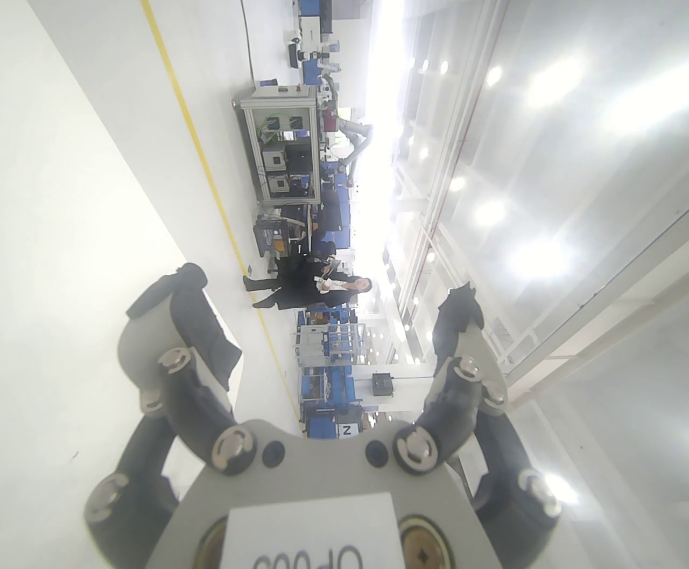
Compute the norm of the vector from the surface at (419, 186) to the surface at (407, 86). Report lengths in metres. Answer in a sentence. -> In the real scene, the surface at (419, 186) and the surface at (407, 86) are separated by 2.23 m, point to point.
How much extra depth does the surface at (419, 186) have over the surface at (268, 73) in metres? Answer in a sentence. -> From the camera, the surface at (419, 186) is more distant than the surface at (268, 73) by 2.64 m.
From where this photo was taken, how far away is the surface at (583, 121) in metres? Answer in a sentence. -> From the look of it, the surface at (583, 121) is 2.97 m from the camera.
